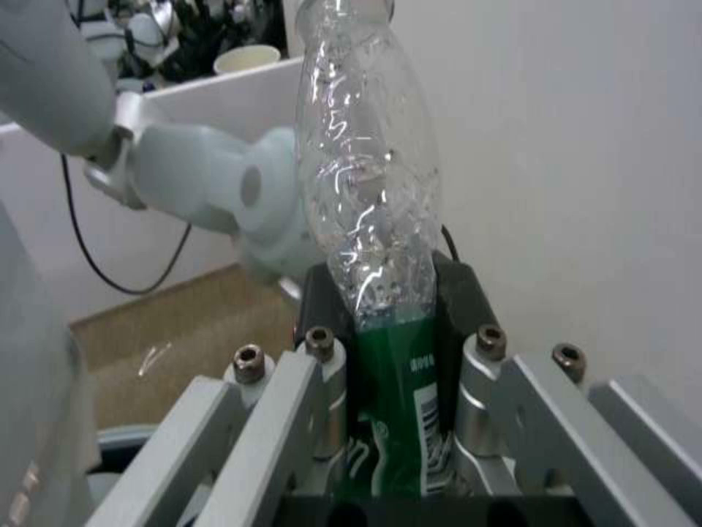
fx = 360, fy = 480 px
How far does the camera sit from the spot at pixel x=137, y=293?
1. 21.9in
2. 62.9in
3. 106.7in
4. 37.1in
4. 37.1in
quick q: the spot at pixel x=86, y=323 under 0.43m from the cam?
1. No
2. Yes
1. No
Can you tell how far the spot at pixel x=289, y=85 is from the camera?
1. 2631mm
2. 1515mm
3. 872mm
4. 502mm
3. 872mm
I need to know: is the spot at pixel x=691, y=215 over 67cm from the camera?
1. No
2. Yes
1. No
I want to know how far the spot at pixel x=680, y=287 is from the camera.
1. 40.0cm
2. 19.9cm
1. 40.0cm
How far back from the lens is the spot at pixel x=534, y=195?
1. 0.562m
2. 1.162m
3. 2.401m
1. 0.562m
